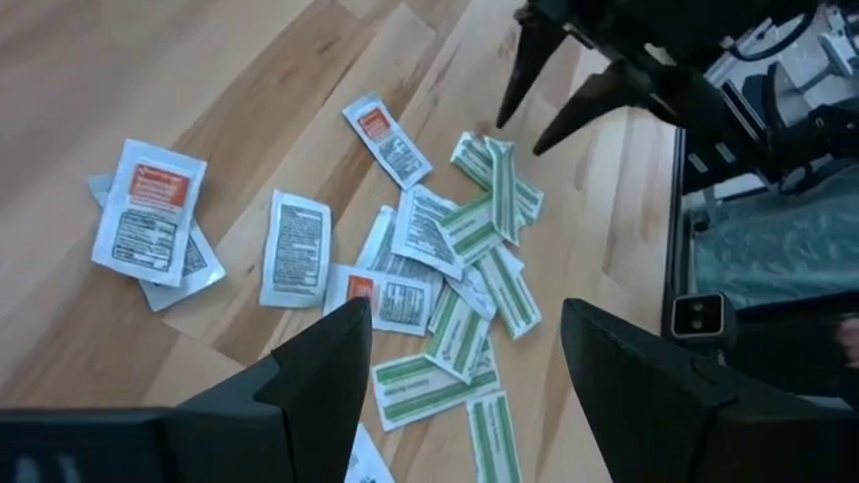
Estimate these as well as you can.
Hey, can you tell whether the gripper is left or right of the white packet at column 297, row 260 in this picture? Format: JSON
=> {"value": "right"}
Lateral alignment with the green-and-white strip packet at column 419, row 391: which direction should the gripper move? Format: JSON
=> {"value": "left"}
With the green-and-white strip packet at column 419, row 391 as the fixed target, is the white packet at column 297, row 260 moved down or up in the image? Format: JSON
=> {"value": "down"}
